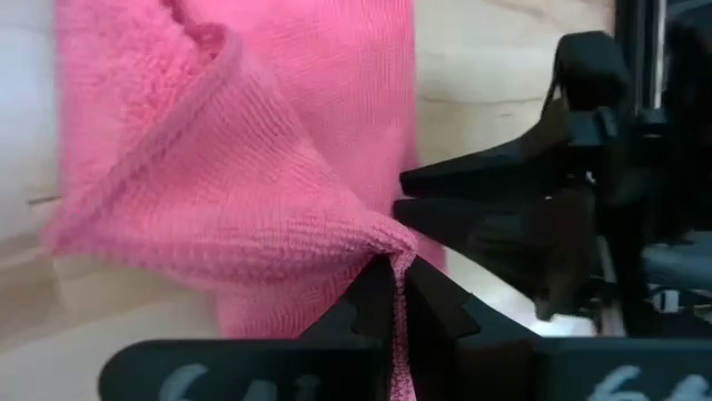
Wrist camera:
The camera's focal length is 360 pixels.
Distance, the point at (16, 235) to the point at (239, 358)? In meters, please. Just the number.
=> 0.103
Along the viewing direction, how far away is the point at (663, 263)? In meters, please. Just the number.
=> 0.125
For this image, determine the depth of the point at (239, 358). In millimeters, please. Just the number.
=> 35
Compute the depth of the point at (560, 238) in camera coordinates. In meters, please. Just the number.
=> 0.128
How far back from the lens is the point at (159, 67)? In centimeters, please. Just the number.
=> 10.6
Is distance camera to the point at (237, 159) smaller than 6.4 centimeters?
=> nope
